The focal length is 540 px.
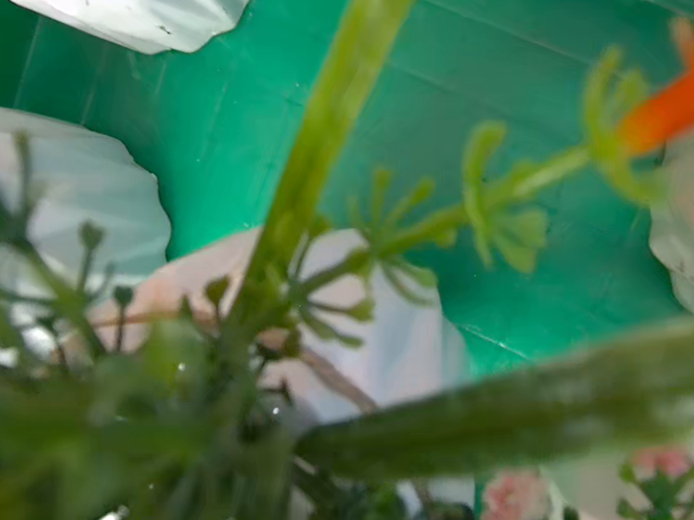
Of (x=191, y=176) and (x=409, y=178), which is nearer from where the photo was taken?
(x=409, y=178)

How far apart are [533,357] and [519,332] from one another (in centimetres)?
1.0

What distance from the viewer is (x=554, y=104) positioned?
0.189 metres

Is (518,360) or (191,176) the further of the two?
(191,176)

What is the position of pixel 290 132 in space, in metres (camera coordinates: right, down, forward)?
(-0.021, -0.048, 0.220)

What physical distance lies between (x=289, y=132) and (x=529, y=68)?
0.097m

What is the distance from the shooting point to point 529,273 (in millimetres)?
197

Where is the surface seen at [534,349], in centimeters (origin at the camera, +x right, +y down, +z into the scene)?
(7.2, 3.2, 20.0)

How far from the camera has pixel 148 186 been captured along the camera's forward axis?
234mm

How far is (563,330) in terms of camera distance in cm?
19.5

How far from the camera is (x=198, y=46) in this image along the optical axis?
0.742 ft

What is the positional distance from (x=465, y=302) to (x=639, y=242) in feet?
0.222

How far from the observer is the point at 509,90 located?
193 millimetres

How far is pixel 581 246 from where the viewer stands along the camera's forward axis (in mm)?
191

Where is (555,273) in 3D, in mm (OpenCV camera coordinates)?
(79, 4, 194)

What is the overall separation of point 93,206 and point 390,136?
11.2 centimetres

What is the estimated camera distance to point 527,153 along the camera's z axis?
7.62 inches

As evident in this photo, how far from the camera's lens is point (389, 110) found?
0.682ft

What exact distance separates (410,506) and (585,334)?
0.131 metres

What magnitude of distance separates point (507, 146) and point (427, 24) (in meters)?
0.053
